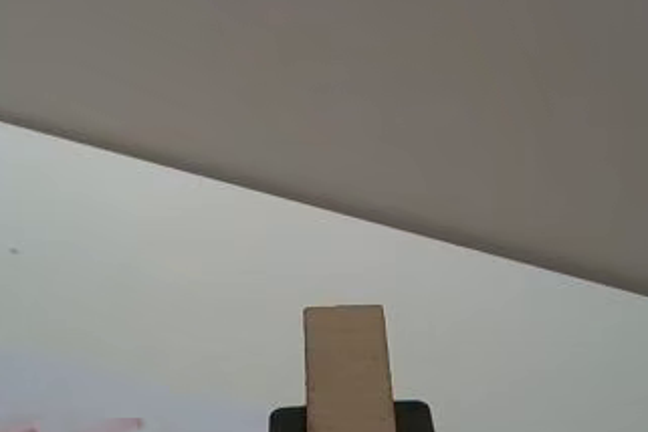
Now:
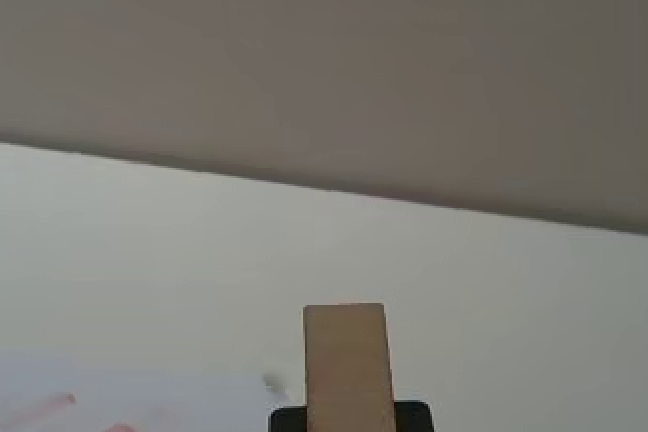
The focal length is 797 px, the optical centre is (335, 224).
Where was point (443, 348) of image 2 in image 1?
[539, 426]
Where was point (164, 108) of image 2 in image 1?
[262, 137]
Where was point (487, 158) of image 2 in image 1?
[592, 232]
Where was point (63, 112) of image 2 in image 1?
[158, 128]
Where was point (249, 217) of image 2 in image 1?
[338, 259]
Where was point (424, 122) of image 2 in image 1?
[531, 186]
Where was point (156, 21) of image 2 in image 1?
[269, 47]
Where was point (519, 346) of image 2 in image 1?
out of view
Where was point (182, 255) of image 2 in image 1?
[267, 289]
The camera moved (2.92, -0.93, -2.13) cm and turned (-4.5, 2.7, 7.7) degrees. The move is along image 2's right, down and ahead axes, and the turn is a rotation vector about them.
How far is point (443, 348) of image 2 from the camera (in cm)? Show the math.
Match in image 1: (539, 426)
Lens distortion: small
Without the rotation = (539, 426) rotated by (4.5, -2.7, -7.7) degrees = (517, 333)
Disparity in x = 517 - 443 = 74 px
Pixels from centre = 517 - 335 = 182 px
Depth = (focal length × move right - pixels from centre × move ahead) / disparity = (797 × 2.92 - 182 × (-2.13)) / 74 = (2327.24 - (-387.66)) / 74 = 2714.9 / 74 = 36.7 cm
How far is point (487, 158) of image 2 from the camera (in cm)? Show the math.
Match in image 1: (592, 232)
Lens distortion: small
Without the rotation = (592, 232) rotated by (4.5, -2.7, -7.7) degrees = (547, 138)
Disparity in x = 547 - 487 = 60 px
Pixels from centre = 547 - 335 = 212 px
Depth = (focal length × move right - pixels from centre × move ahead) / disparity = (797 × 2.92 - 212 × (-2.13)) / 60 = (2327.24 - (-451.56)) / 60 = 2778.8 / 60 = 46.3 cm
